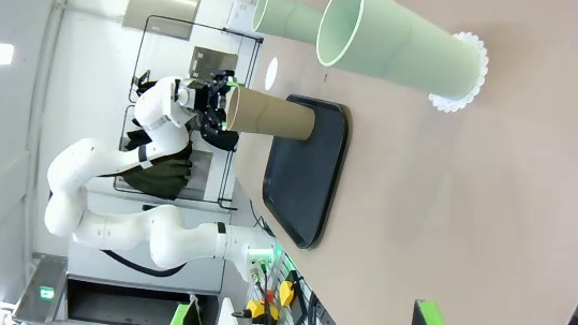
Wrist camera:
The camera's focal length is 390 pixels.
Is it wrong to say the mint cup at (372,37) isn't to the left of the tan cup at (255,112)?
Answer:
no
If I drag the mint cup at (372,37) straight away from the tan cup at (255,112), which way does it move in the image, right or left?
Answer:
right
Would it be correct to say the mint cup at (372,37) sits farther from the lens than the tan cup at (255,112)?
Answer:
no
